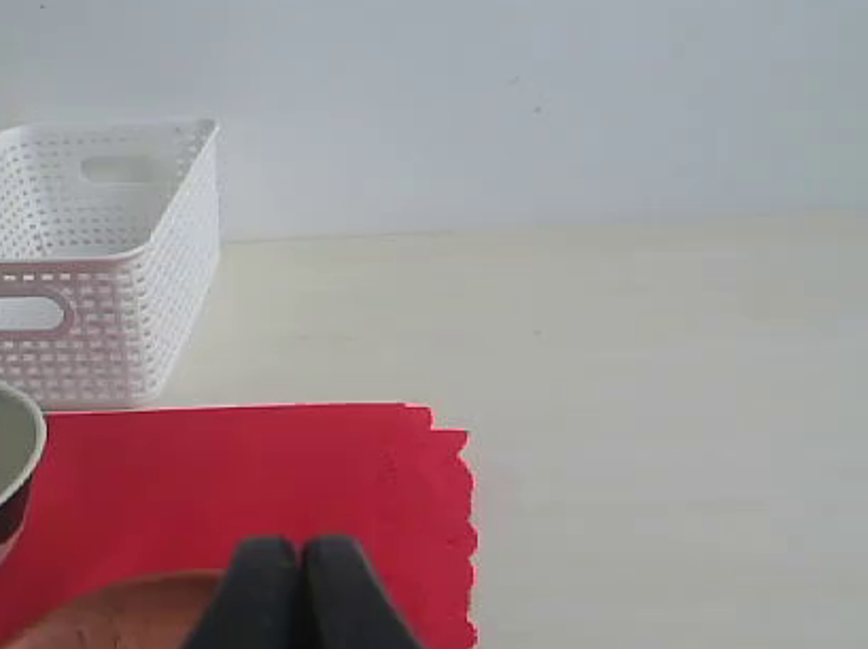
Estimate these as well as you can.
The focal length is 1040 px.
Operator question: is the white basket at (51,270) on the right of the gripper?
No.
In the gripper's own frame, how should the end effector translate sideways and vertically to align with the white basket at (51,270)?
Left: 4.3 inches, then down: 3.0 inches.
